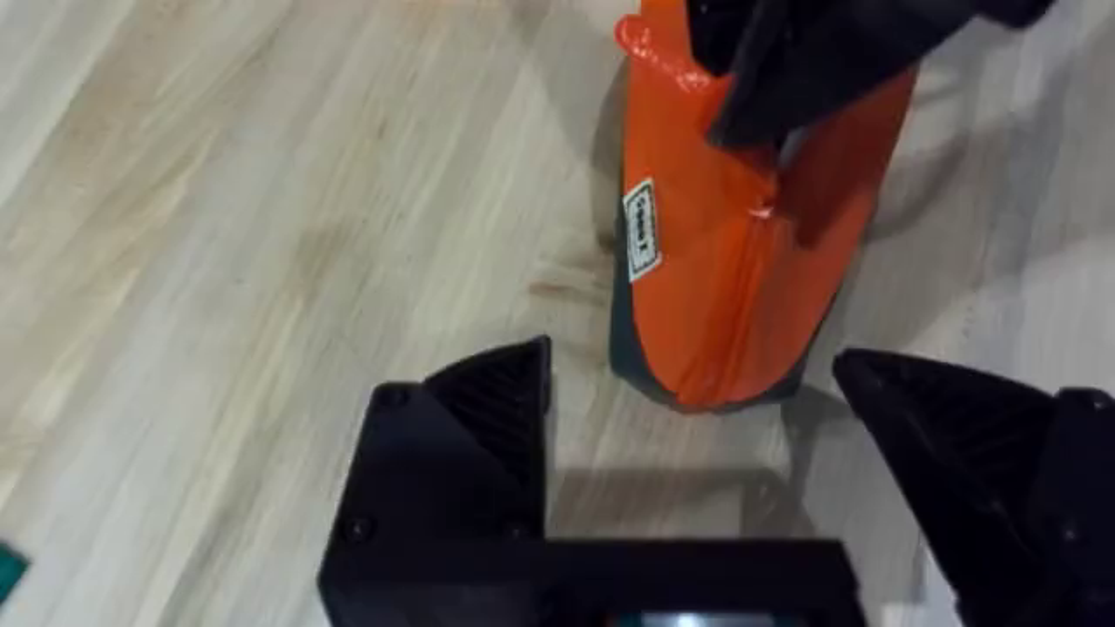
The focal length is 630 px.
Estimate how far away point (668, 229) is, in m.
0.229
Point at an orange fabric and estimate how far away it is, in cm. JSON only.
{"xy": [760, 225], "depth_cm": 18.6}
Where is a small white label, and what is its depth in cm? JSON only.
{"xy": [645, 255], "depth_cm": 24.6}
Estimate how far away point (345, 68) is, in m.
0.338
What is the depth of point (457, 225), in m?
0.304
